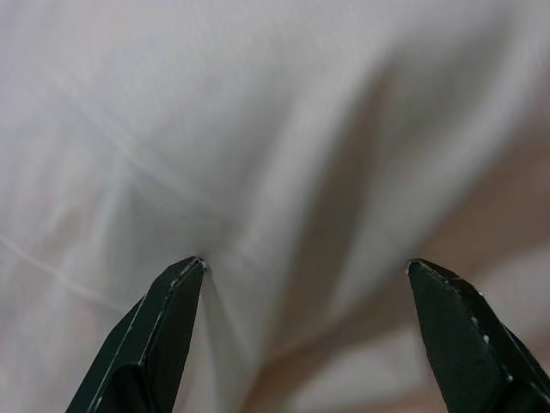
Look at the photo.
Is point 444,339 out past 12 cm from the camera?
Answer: No
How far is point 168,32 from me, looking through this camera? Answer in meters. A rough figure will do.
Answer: Looks like 0.09 m.
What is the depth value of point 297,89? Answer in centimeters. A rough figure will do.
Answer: Point 297,89 sits about 9 cm away.
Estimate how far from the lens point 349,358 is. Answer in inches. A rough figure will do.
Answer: Estimated at 5 in.
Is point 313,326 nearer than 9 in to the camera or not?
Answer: Yes
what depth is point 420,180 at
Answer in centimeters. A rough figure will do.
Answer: Somewhere near 10 cm.
